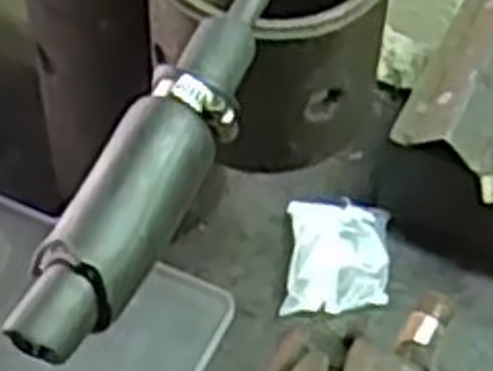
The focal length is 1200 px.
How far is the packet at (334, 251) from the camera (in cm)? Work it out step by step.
Edge pixels: (334, 202), (334, 315)
True size ≈ 5.8 cm
Apparent size = 315 - 202 = 113 px
Distance from the camera = focal length · true size / apparent size = 1200 · 5.8 / 113 = 61.6 cm
